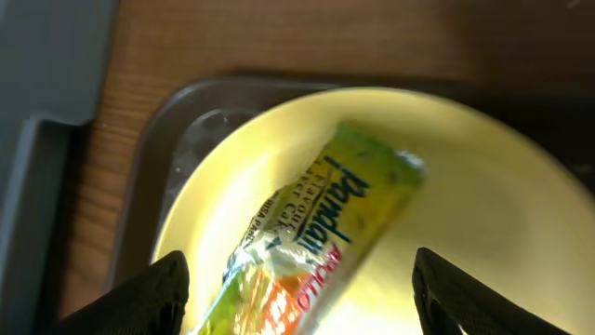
Query: Identify the direction, left or right, in which the yellow plate near (498,213) must move to be horizontally centred in the picture.
Result: left
Query: In the image, to move the brown tray near (218,102) to the yellow plate near (498,213), is the direction down or up?
Result: down
Query: With the brown tray near (218,102) held fixed, is a leftward move what the gripper needs to line up with it?
Result: yes
